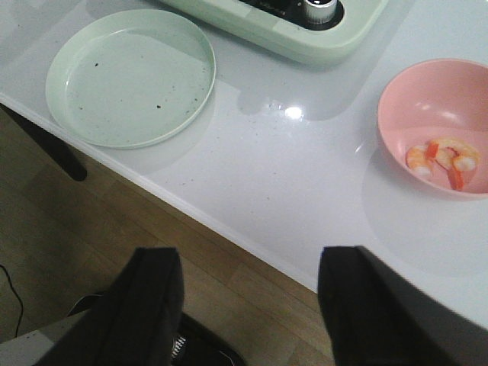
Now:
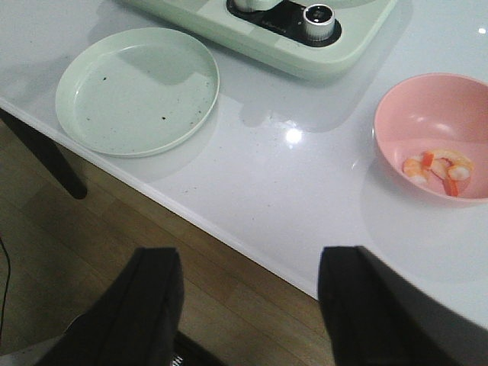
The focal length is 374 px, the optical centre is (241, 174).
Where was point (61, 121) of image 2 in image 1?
[52, 111]
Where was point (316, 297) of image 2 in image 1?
[316, 292]
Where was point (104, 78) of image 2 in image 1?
[96, 65]
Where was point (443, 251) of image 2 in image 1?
[446, 244]
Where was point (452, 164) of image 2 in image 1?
[458, 154]
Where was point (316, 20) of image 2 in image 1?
[317, 2]
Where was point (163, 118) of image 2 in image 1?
[158, 107]
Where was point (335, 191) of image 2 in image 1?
[336, 183]
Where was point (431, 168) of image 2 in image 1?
[435, 158]
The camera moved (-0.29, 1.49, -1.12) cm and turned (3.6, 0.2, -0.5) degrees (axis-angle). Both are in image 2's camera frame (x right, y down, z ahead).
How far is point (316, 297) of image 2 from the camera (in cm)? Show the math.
Same point in image 1: (316, 292)
Lens distortion: small
Corrected for the turn = (316, 292) rotated by (-3.6, -0.2, 0.5) degrees = (315, 319)
Disparity in y = 319 - 297 = 22 px
Pixels from centre = 319 - 174 = 145 px
Depth = (focal length * move down - pixels from centre * move ahead) / disparity = (374 * 1.49 - 145 * (-1.12)) / 22 = (557.26 - (-162.4)) / 22 = 719.66 / 22 = 32.7 cm
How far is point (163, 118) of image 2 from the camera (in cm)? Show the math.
Same point in image 1: (158, 107)
Lens distortion: small
Corrected for the turn = (158, 107) rotated by (-3.6, -0.2, 0.5) degrees = (158, 130)
Disparity in y = 130 - 118 = 12 px
Pixels from centre = 130 - 174 = -44 px
Depth = (focal length * move down - pixels from centre * move ahead) / disparity = (374 * 1.49 - (-44) * (-1.12)) / 12 = (557.26 - 49.28) / 12 = 507.98 / 12 = 42.3 cm
